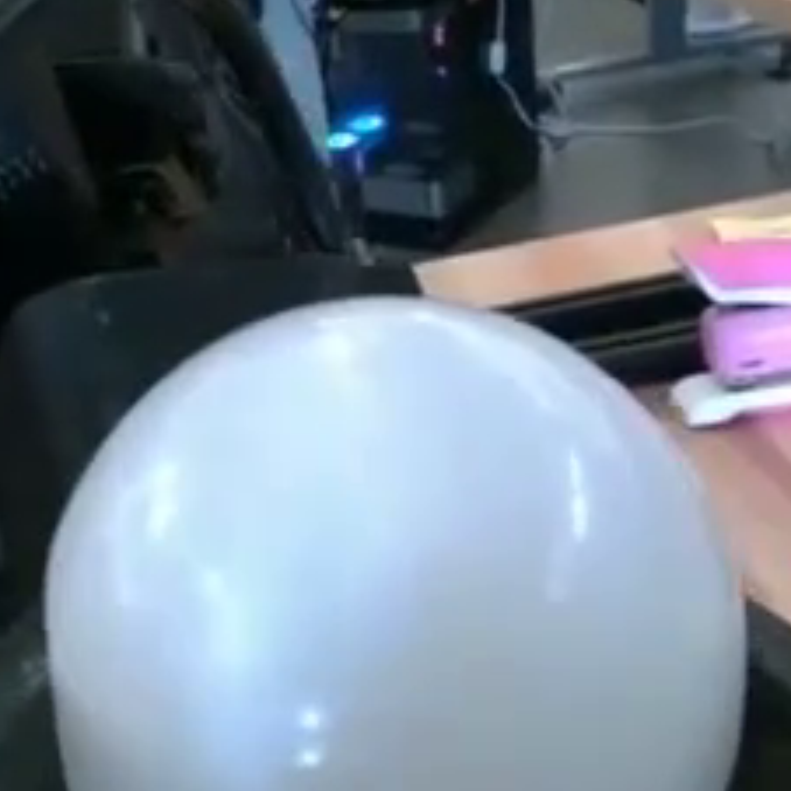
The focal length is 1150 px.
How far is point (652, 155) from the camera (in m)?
2.587
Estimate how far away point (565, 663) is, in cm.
7.3
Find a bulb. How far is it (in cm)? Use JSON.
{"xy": [397, 600], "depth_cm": 7.3}
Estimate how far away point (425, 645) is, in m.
0.072
